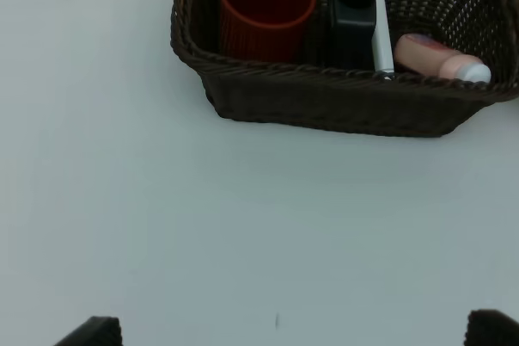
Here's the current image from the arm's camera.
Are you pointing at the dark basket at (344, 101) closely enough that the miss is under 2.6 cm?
No
